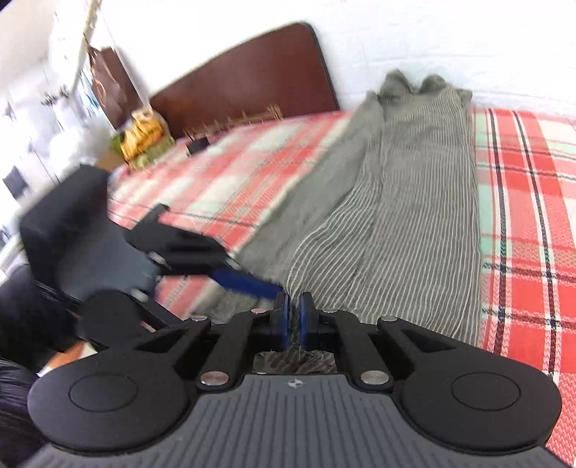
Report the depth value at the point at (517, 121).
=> around 31.8 centimeters
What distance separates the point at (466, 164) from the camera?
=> around 28.3 centimeters
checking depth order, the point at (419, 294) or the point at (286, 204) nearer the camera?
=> the point at (419, 294)
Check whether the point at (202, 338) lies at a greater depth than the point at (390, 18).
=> nope
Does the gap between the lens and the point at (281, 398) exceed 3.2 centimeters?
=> yep
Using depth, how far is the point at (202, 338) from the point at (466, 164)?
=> around 34.4 centimeters
